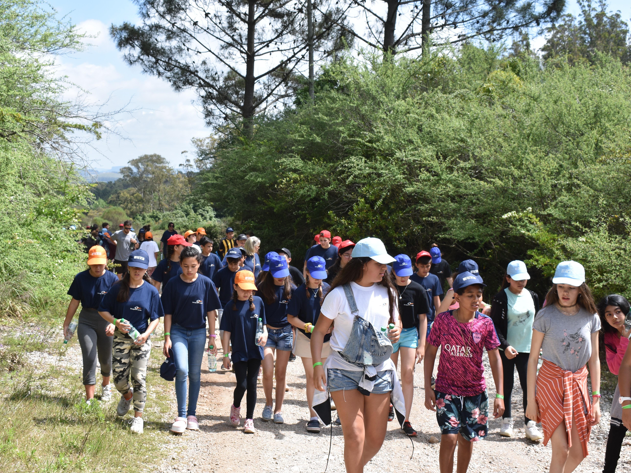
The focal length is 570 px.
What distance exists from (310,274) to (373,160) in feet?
32.5

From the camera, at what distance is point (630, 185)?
9.03m

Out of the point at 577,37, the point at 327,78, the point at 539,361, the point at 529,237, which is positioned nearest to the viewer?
the point at 539,361

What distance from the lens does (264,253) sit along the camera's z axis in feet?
66.6

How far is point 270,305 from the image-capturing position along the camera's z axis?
6326 millimetres

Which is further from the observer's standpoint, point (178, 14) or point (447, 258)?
point (178, 14)

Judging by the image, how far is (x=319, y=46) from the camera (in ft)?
75.2

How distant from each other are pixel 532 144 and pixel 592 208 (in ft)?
7.79

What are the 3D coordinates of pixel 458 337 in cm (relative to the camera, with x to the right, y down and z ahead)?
(108, 76, 430)

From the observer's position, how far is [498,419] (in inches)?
256

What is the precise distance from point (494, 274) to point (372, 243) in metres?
9.52

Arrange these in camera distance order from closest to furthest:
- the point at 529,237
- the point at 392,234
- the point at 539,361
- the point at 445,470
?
1. the point at 445,470
2. the point at 539,361
3. the point at 529,237
4. the point at 392,234

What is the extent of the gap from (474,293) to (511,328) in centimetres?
187

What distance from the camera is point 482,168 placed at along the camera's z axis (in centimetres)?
1220

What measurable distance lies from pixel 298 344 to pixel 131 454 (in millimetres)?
2099

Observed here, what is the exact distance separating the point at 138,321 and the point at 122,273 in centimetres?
827

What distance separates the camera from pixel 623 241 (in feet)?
25.9

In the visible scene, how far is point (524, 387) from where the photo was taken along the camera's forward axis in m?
6.00

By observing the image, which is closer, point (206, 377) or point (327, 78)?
point (206, 377)

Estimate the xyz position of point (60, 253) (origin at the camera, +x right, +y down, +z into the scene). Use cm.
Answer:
(-480, 32, 1058)

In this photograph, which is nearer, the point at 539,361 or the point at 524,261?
the point at 539,361

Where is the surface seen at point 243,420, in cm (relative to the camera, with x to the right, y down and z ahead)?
(-80, 204, 627)

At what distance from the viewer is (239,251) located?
7.45m
